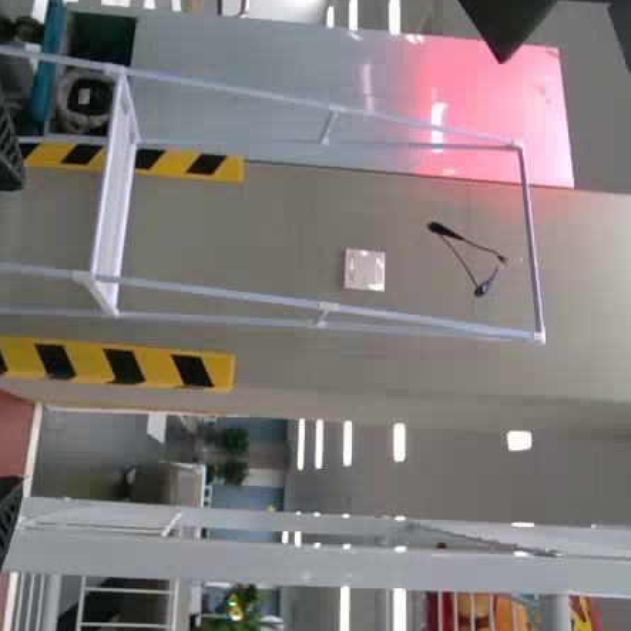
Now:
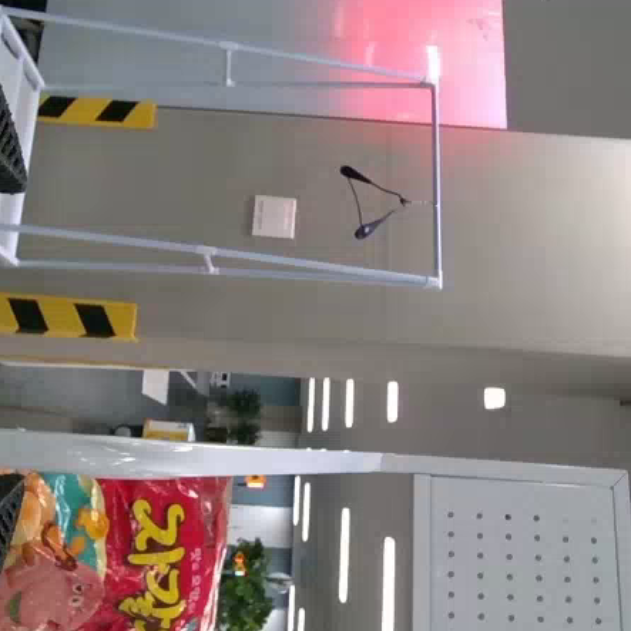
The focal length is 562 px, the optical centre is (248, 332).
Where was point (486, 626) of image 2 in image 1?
out of view
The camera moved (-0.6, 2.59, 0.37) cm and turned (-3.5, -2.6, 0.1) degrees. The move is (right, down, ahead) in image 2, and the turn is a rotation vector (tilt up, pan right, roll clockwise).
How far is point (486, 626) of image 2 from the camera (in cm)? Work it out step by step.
In image 1: out of view, so can't triangulate
Depth ≈ 45.6 cm
